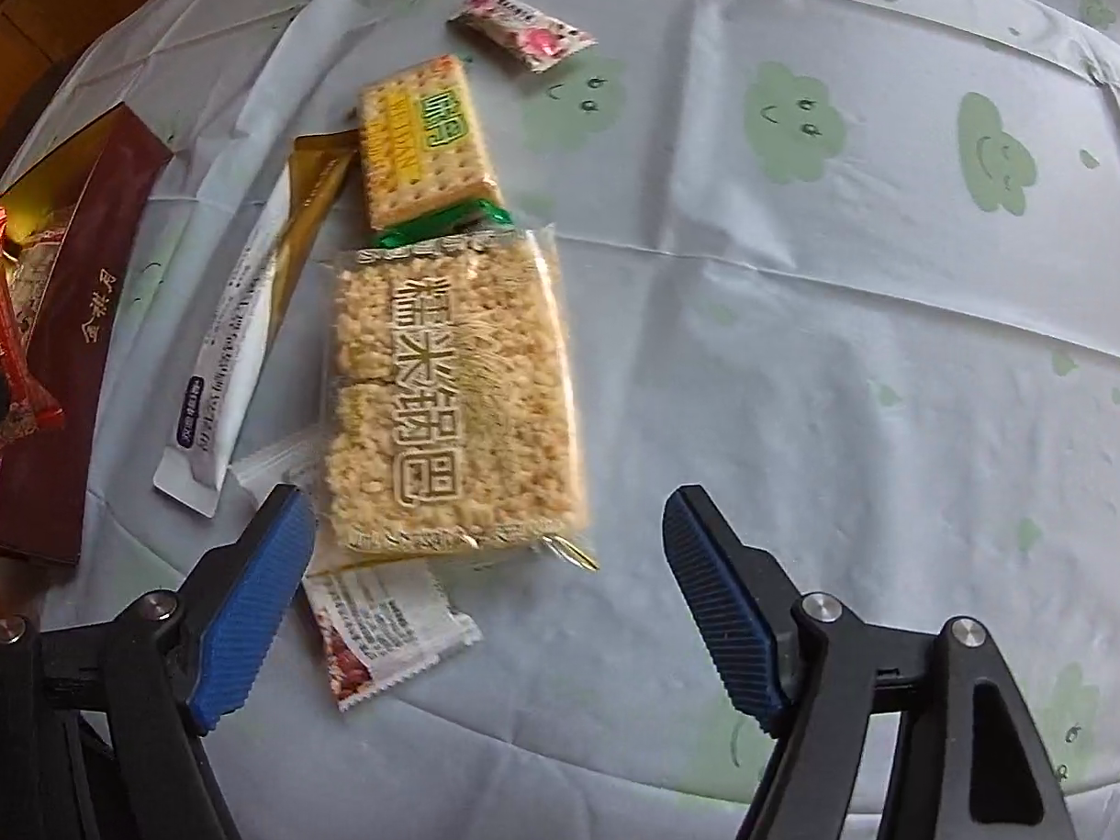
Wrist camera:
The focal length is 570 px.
If the goal is to get the small white packet at pixel [389, 622] farther from the photo's vertical midline, should I tap its left or right side? Answer: right
If the photo is trimmed a little at a time from the top, which of the long white-and-gold sachet at pixel [252, 338] or the pink-flowered candy bar at pixel [522, 26] gets cut off first? Answer: the pink-flowered candy bar
Answer false or true: the long white-and-gold sachet at pixel [252, 338] is to the left of the green cracker pack at pixel [421, 145]. Answer: true
Suppose two grippers wait at opposite side edges of the image. Which one, right or left, has the shorter reach to the small white packet at pixel [389, 622]? Answer: left
Which one, the long white-and-gold sachet at pixel [252, 338] or the pink-flowered candy bar at pixel [522, 26], is not the leftmost of the two? Answer: the pink-flowered candy bar
